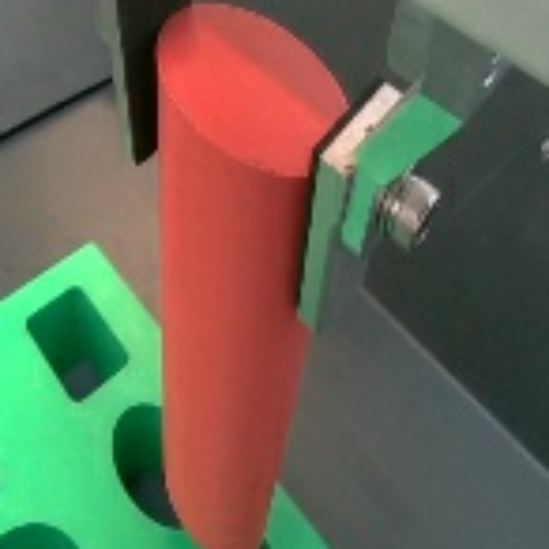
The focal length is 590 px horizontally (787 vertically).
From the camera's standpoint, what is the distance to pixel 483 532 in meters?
0.324

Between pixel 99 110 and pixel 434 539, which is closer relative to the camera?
pixel 434 539

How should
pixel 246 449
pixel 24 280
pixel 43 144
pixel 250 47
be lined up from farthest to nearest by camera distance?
pixel 43 144
pixel 24 280
pixel 246 449
pixel 250 47

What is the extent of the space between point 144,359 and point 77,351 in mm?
68

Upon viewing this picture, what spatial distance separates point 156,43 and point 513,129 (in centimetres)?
24.5

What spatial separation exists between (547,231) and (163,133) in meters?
0.256

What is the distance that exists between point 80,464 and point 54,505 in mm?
19

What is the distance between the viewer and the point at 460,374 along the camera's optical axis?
375 millimetres

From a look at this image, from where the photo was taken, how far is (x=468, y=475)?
342mm

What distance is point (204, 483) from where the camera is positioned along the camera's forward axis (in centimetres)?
18.9

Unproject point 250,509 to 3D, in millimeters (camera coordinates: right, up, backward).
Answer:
(-9, -61, -200)

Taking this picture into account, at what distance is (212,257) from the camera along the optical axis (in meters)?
0.135

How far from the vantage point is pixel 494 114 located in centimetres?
33.4

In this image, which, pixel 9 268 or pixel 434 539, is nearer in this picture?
pixel 434 539

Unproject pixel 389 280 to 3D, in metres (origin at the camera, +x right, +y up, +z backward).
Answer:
(0.074, -0.003, -0.395)

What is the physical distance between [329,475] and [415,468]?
0.051 m

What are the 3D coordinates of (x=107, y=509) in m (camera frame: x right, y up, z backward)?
(-0.073, -0.078, -0.247)

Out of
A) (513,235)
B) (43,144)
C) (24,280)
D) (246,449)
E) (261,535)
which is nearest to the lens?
(246,449)

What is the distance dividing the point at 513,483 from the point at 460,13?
30.9 cm

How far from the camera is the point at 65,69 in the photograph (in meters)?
0.475

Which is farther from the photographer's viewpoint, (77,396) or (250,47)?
(77,396)

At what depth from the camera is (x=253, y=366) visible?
154mm

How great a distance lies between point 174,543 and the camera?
0.244 meters
